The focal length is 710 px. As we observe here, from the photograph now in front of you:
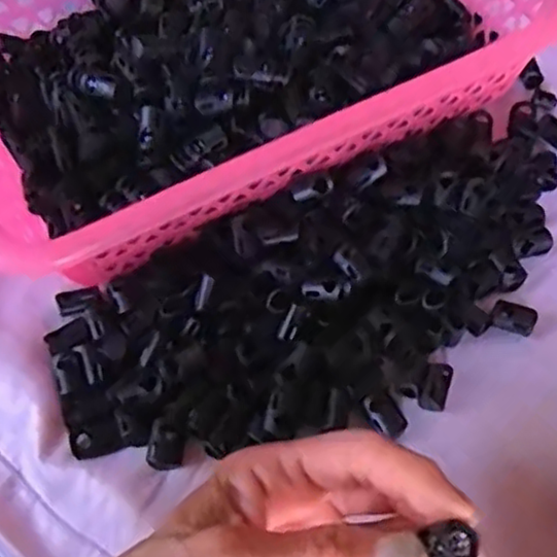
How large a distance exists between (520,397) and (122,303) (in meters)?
0.185

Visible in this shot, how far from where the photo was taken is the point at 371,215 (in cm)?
32.2

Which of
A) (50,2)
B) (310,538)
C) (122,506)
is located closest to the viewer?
(310,538)

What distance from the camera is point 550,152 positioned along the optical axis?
0.359 meters

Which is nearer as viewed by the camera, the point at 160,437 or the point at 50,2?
the point at 160,437

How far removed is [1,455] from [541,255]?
263mm

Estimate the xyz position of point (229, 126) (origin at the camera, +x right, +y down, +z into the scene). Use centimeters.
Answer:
(-2.2, -7.0, 32.7)

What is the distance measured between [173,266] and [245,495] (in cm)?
12.8

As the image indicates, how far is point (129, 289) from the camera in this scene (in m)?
0.336

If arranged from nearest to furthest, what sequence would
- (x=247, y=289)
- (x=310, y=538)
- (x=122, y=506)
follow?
(x=310, y=538)
(x=122, y=506)
(x=247, y=289)

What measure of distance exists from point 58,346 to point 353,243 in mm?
139

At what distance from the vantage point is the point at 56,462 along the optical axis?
0.993 ft

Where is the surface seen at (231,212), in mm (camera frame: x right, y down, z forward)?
(-22, -31, 332)

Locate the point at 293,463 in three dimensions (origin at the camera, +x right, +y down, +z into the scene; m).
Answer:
(0.005, 0.062, 0.240)

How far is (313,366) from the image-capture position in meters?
0.296

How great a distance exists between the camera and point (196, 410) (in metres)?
0.298

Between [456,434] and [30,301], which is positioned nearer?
[456,434]

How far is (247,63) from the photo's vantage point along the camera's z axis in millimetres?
331

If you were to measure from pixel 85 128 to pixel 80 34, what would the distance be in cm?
6.9

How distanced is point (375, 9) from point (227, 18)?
0.276ft

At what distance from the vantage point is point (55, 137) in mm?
336

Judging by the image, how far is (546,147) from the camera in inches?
14.36
